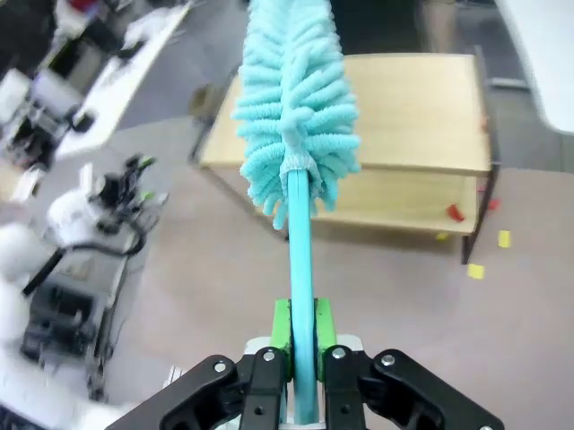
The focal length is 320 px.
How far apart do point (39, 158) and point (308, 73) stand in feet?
16.345

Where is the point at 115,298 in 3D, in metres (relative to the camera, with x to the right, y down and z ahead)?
(-1.212, 0.545, 2.048)

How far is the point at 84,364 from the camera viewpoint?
1795mm

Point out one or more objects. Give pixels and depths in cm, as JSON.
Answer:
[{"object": "teal duster", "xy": [296, 134], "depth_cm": 13.9}]

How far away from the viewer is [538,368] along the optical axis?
0.432 meters

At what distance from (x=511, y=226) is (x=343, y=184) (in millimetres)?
375

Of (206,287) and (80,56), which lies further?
(80,56)

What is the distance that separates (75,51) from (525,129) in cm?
680.9

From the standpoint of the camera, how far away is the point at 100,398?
5.983 ft

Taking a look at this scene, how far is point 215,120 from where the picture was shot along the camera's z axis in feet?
1.656

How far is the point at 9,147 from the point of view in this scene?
3165 millimetres

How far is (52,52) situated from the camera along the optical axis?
421.6cm

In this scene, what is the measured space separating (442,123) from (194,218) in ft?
2.358

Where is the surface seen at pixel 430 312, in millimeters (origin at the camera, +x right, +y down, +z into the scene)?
(283, 175, 569)

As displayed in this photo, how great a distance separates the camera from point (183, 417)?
3.15 inches

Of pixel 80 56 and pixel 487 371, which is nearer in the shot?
pixel 487 371

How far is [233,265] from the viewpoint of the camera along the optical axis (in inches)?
30.88

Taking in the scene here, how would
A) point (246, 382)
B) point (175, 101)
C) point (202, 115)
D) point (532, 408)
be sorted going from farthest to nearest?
point (175, 101)
point (202, 115)
point (532, 408)
point (246, 382)
